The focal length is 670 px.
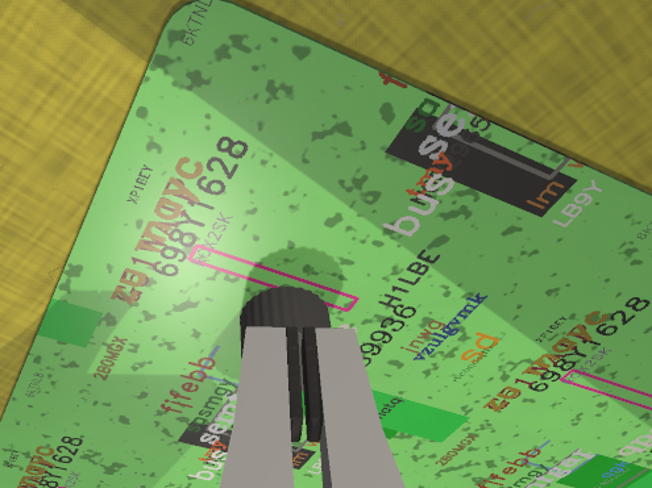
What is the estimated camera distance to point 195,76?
18.9 cm

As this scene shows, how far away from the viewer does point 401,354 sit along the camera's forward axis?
0.931ft

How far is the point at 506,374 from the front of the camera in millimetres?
301

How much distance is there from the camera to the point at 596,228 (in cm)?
25.0

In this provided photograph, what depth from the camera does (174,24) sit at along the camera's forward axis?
178 millimetres

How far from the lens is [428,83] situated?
0.670 feet

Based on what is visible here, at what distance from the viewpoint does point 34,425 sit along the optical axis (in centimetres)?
28.7

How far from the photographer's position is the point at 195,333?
260 mm

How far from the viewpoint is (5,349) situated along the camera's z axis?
10.07 inches

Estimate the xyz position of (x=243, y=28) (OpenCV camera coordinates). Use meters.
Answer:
(-0.023, -0.060, 0.182)
